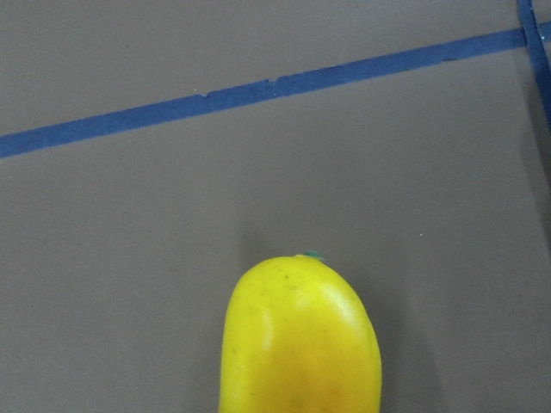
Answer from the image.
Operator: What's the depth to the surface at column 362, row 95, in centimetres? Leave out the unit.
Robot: 19.4
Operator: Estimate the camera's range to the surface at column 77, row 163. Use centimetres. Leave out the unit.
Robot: 18.5
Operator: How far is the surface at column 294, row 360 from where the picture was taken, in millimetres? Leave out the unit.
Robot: 133
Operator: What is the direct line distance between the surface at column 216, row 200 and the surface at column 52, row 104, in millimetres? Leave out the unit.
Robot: 88
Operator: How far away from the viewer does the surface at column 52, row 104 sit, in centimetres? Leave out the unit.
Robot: 18.5
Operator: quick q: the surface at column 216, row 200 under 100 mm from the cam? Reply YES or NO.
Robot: NO.
